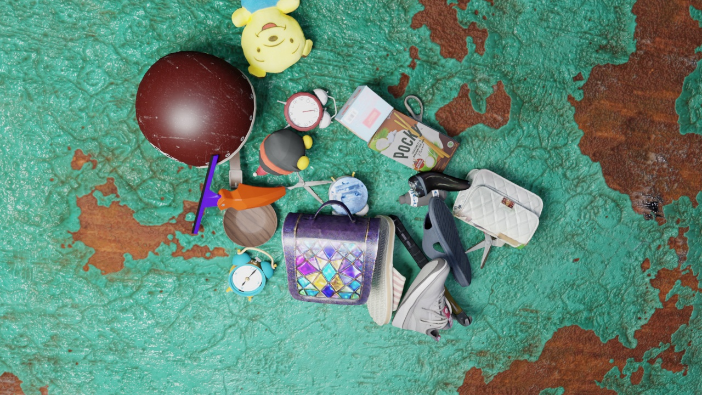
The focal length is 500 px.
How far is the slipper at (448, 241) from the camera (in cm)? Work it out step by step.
Edges: (432, 196), (464, 286)
Physical span across the view ≈ 22.8 cm
Span in the image = √((464 - 432)² + (286 - 196)²) = 96 px
Depth = focal length · physical span / span in the image = 500 · 22.8 / 96 = 118.8 cm
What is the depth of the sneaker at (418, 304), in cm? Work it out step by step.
Edges: (436, 258), (437, 341)
Physical span across the view ≈ 18.9 cm
Span in the image = √((437 - 436)² + (341 - 258)²) = 83 px
Depth = focal length · physical span / span in the image = 500 · 18.9 / 83 = 113.9 cm
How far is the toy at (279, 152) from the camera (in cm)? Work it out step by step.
Edges: (260, 145), (311, 145)
Physical span across the view ≈ 11.1 cm
Span in the image = 311 - 260 = 51 px
Depth = focal length · physical span / span in the image = 500 · 11.1 / 51 = 108.8 cm
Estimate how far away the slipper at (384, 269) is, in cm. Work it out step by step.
Edges: (390, 217), (378, 325)
Physical span across the view ≈ 25.4 cm
Span in the image = √((390 - 378)² + (325 - 217)²) = 109 px
Depth = focal length · physical span / span in the image = 500 · 25.4 / 109 = 116.5 cm
